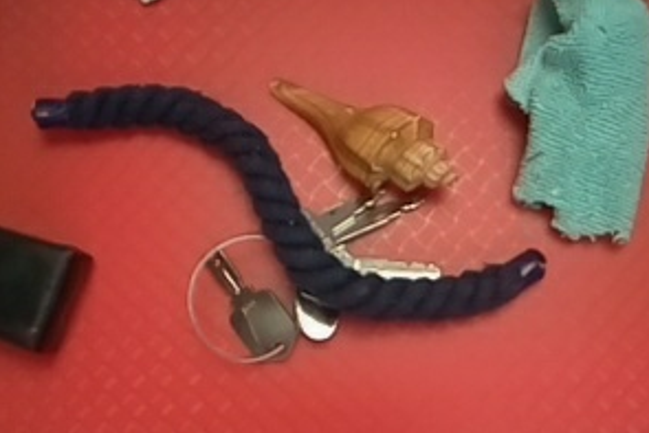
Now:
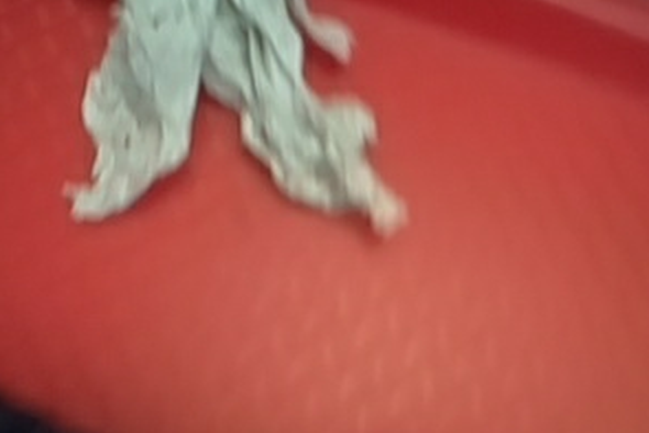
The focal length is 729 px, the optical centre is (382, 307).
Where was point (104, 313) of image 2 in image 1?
[176, 44]
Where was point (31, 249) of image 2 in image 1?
[129, 28]
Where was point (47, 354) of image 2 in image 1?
[156, 73]
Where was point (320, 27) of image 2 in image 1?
out of view
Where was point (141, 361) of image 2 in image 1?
[203, 60]
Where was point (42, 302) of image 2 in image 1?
[144, 50]
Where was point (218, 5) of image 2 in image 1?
out of view
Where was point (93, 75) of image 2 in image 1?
out of view
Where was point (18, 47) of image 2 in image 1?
out of view
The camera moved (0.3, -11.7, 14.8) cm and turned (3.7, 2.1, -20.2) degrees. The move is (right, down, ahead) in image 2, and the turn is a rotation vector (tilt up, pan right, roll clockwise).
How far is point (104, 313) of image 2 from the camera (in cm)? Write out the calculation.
Match in image 1: (176, 44)
Lens distortion: small
Corrected for the turn = (176, 44) rotated by (-3.7, -2.1, 20.2) degrees = (247, 35)
Parallax in y = 35 - 313 = -278 px
Pixels from centre = 35 - 307 = -272 px
Depth = (focal length * move down - pixels from centre * move ahead) / parallax = (729 * (-11.7) - (-272) * 14.8) / (-278) = (-8529.3 - (-4025.6)) / (-278) = -4503.7 / (-278) = 16.2 cm
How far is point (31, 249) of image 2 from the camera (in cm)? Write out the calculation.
Match in image 1: (129, 28)
Lens distortion: small
Corrected for the turn = (129, 28) rotated by (-3.7, -2.1, 20.2) degrees = (209, 4)
Parallax in y = 4 - 249 = -245 px
Pixels from centre = 4 - 307 = -303 px
Depth = (focal length * move down - pixels from centre * move ahead) / parallax = (729 * (-11.7) - (-303) * 14.8) / (-245) = (-8529.3 - (-4484.4)) / (-245) = -4044.9 / (-245) = 16.5 cm
